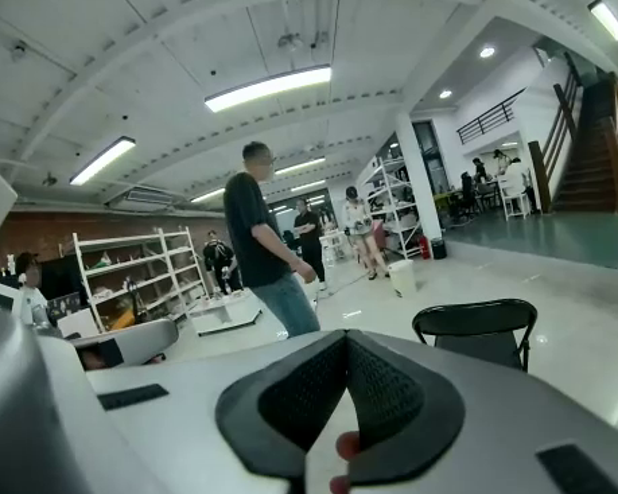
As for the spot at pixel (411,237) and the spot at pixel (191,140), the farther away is the spot at pixel (411,237).
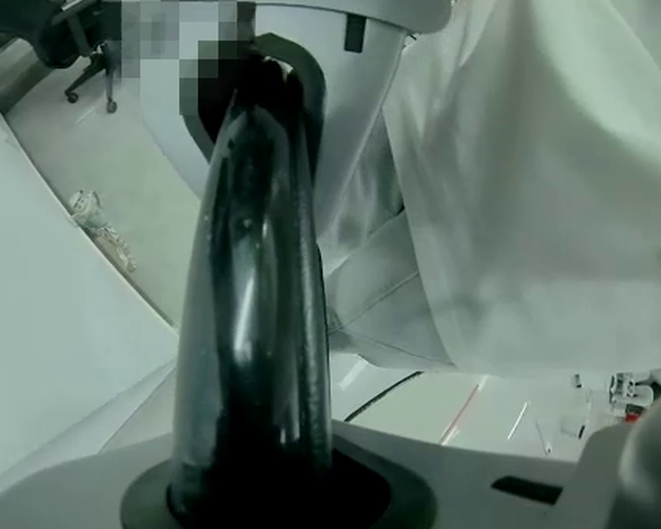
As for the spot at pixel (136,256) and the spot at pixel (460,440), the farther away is the spot at pixel (460,440).
